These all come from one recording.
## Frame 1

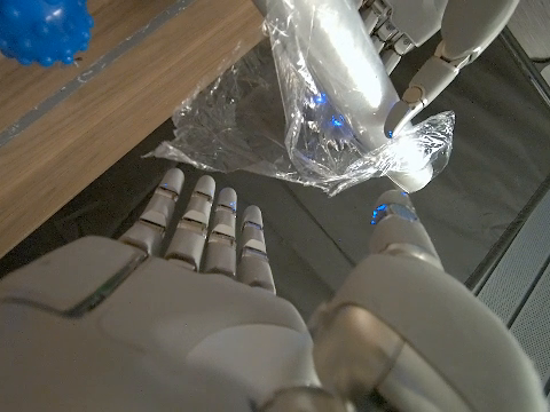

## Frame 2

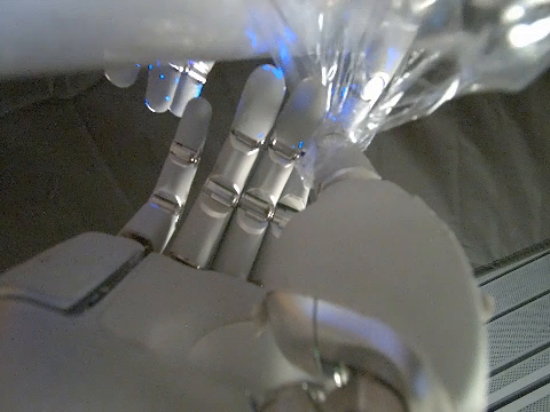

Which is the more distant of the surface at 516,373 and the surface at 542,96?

the surface at 516,373

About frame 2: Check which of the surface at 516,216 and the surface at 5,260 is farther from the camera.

the surface at 516,216

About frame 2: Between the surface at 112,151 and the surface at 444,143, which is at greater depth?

the surface at 444,143

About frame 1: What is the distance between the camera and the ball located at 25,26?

12.4 cm

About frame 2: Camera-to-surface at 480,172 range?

72.6 cm

